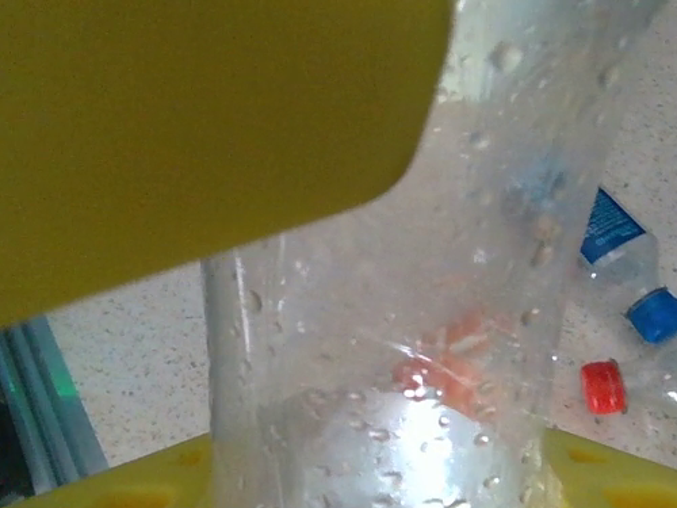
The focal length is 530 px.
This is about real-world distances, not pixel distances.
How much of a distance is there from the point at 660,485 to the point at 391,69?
0.07 m

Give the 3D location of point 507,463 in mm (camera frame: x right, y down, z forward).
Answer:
(21, 26, 63)

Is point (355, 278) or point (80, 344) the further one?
point (80, 344)

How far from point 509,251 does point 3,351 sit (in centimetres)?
52.5

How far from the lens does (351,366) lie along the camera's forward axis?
0.06 meters

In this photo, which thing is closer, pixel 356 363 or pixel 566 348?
pixel 356 363

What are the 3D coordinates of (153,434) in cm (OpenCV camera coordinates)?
(-13.5, 13.2, 39.4)

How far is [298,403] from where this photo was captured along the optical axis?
6.2cm

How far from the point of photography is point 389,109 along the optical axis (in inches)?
1.47

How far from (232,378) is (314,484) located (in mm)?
16

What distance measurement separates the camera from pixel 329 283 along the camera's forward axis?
2.39 inches

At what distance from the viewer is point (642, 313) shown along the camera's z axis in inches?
12.18

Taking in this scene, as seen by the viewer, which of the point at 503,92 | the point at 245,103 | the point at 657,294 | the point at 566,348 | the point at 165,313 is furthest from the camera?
the point at 165,313

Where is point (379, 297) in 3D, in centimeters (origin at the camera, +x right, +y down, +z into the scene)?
(0.5, 0.5, 6.0)

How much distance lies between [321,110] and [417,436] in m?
0.04

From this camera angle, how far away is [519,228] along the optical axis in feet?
0.20

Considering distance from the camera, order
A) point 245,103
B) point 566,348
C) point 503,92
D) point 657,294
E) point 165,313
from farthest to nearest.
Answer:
point 165,313
point 566,348
point 657,294
point 503,92
point 245,103

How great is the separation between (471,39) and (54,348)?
49.3cm

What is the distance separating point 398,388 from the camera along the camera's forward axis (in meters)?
0.06

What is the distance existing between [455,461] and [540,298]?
22 mm

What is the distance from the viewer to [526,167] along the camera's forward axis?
0.06 metres

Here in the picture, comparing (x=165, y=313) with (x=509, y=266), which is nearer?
(x=509, y=266)

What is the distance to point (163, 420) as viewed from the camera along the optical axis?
0.40m
